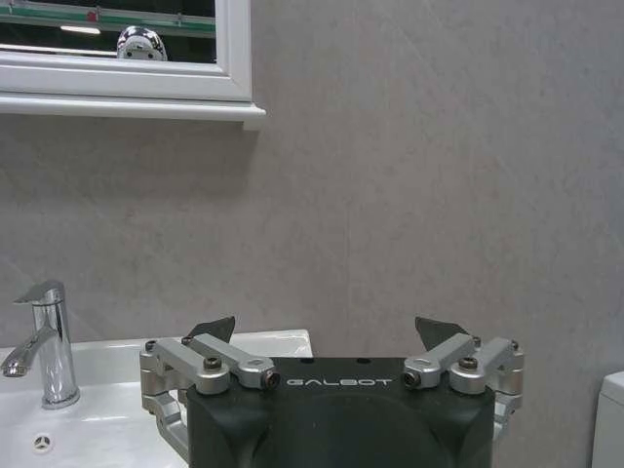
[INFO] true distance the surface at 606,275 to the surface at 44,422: 41.9in
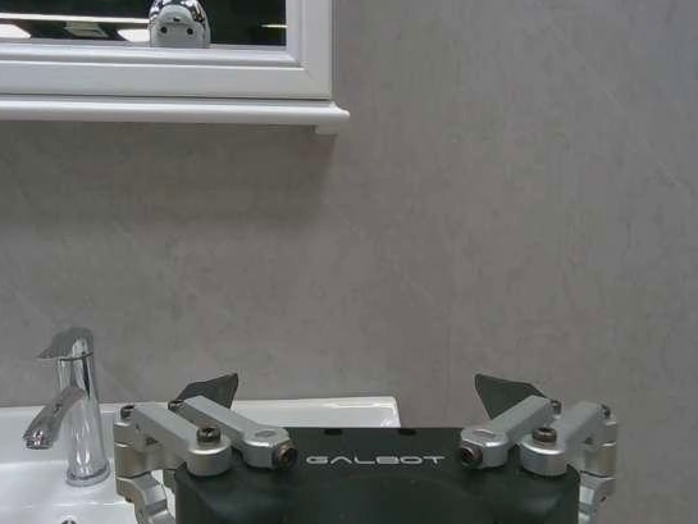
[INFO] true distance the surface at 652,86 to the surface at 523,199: 8.9in
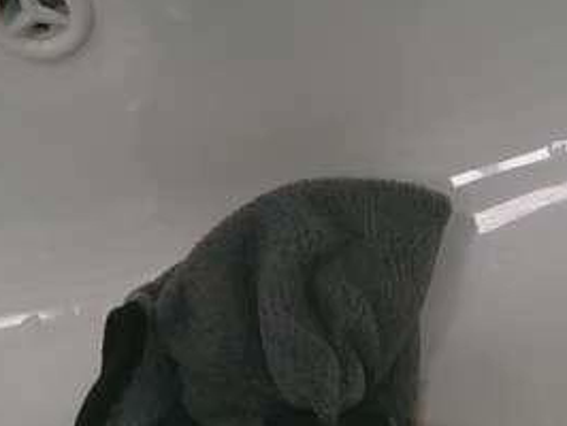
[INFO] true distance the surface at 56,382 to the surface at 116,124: 3.4in
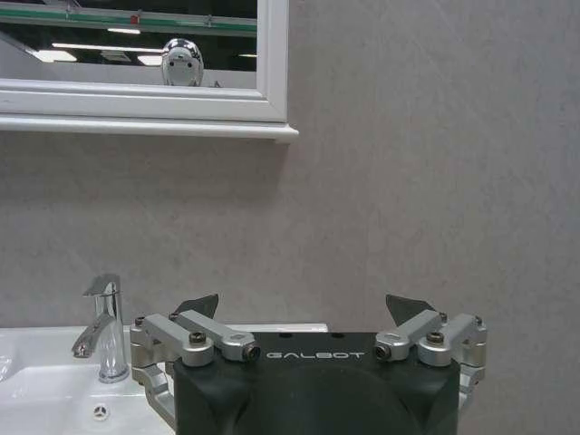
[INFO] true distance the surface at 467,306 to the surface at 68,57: 33.9in
